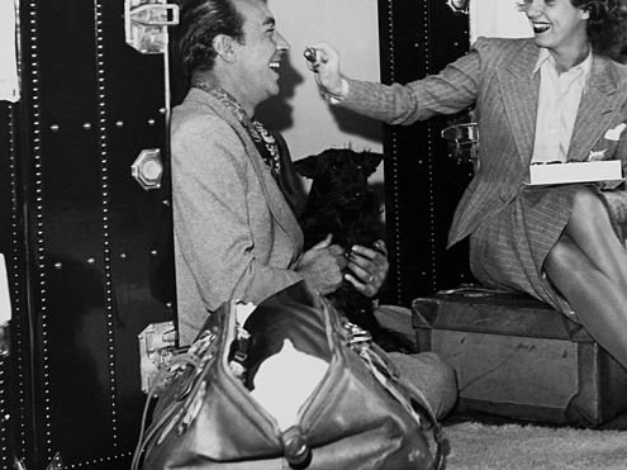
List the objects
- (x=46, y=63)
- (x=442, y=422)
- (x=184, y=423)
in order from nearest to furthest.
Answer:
(x=184, y=423), (x=46, y=63), (x=442, y=422)

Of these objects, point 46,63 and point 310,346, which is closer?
point 310,346

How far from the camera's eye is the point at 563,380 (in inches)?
135

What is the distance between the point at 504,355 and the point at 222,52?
1.06m

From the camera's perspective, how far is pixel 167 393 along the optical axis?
251 cm

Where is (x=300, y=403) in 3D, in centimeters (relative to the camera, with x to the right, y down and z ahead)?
(-2, 28, 231)

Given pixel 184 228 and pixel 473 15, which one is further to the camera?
pixel 473 15

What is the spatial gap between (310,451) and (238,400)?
0.48ft

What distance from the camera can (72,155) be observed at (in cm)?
298

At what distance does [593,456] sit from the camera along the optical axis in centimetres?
313

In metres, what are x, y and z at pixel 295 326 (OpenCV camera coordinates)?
(-0.03, 0.16, 2.37)

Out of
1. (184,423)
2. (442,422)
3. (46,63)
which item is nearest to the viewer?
(184,423)

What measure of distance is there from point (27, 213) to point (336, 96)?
87 centimetres

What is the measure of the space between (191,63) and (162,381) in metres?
0.75

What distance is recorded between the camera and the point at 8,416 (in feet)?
8.58

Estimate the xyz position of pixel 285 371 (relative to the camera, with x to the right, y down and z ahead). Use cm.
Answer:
(-5, 23, 232)

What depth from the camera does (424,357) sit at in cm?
354

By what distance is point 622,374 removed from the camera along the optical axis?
348cm

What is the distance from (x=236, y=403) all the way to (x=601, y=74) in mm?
1743

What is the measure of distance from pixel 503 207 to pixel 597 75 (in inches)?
17.9

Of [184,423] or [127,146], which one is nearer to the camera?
[184,423]

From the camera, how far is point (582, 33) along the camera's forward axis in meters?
3.64

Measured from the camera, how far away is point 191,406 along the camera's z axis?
7.68 ft
